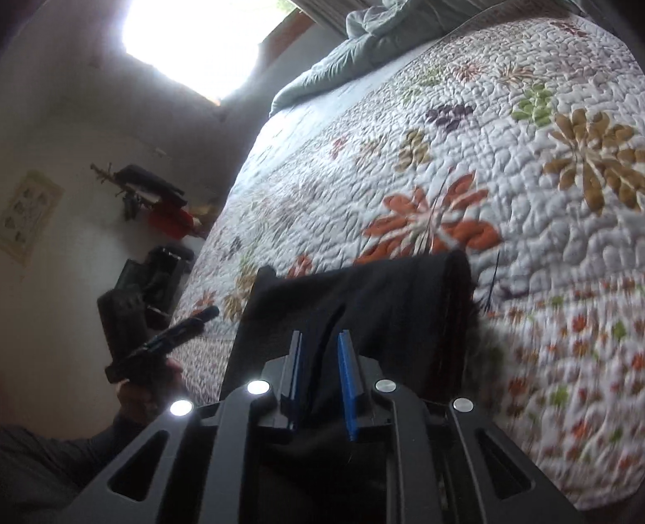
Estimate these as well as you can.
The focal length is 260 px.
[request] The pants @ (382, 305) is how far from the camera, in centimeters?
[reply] 17.4 cm
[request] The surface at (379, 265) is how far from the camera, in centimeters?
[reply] 19.8 cm
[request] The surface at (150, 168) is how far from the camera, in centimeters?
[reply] 227.7 cm
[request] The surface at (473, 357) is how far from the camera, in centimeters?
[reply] 15.2 cm
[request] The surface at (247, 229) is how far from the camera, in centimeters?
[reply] 69.1 cm
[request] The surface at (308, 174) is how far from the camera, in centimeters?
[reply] 56.3 cm
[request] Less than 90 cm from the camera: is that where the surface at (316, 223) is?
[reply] Yes
